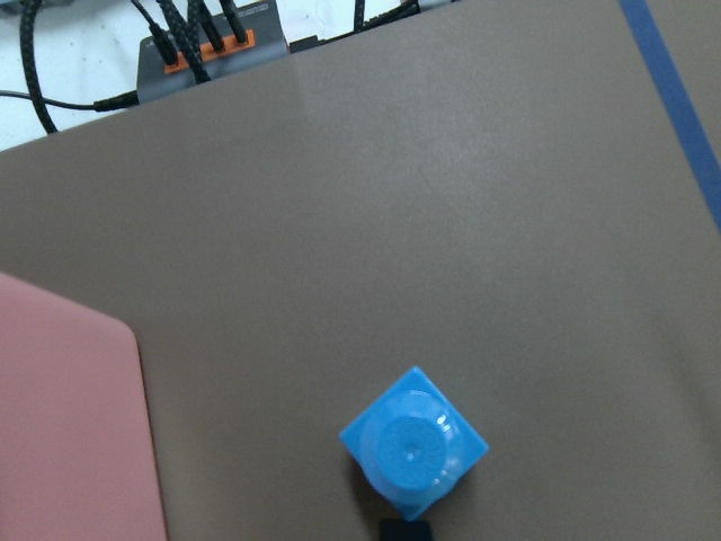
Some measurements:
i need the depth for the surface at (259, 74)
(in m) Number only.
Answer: 0.224
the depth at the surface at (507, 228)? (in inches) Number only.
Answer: 7.8
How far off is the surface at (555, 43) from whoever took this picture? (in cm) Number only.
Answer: 21.3
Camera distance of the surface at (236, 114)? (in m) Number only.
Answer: 0.221
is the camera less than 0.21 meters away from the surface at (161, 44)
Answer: no
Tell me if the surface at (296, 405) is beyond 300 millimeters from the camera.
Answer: no
